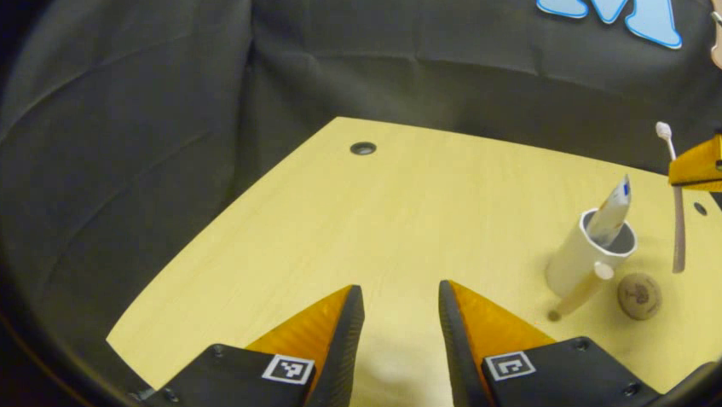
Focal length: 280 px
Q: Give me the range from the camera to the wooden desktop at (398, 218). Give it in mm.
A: 455 millimetres.
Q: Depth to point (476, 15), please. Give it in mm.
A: 483 millimetres.
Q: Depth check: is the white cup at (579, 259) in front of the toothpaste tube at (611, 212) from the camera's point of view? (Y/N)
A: N.
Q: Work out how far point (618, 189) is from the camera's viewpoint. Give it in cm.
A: 18.0 centimetres.
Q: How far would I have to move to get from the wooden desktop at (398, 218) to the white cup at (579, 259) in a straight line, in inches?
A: 11.5 inches.
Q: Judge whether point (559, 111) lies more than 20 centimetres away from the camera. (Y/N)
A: Y.
